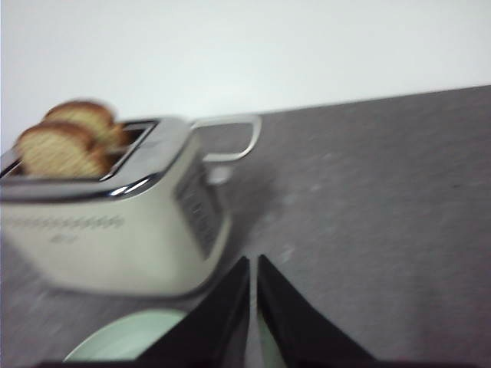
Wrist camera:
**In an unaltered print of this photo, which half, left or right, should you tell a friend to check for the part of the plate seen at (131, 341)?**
left

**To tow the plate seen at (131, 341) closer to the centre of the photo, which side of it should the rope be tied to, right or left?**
right

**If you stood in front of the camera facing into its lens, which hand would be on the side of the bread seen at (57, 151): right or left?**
right

